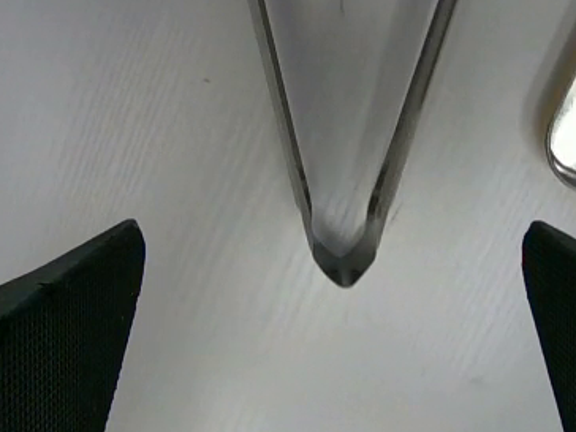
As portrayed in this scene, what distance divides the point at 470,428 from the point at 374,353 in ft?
0.186

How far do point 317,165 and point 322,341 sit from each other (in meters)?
0.074

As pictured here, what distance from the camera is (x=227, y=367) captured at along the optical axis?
26.5cm

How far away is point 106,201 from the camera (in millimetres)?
242

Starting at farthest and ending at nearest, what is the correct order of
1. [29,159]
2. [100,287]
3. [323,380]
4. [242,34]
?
[323,380] > [29,159] > [242,34] > [100,287]

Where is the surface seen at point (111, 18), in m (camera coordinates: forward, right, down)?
(0.217, -0.061, -0.069)

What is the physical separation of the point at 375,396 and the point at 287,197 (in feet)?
0.314

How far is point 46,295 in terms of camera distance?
10.6 cm

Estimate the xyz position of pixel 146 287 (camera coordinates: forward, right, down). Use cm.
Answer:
(25.4, -5.5, 2.8)

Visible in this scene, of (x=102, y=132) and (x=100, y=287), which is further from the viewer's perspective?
(x=102, y=132)

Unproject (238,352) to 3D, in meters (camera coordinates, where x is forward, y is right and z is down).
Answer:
(0.262, -0.020, 0.055)

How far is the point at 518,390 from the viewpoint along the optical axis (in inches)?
10.24

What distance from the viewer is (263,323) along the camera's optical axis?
0.256 metres

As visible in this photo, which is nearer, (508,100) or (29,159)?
(508,100)

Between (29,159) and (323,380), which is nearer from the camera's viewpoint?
(29,159)

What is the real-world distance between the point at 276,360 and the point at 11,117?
0.138 meters

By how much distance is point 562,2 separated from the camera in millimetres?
203

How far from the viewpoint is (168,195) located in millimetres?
239

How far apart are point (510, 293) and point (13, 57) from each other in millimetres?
206

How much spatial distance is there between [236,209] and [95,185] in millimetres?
53

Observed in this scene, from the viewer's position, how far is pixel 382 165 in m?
0.229

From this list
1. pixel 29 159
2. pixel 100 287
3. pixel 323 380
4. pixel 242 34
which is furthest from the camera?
pixel 323 380

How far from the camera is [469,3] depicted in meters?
0.206
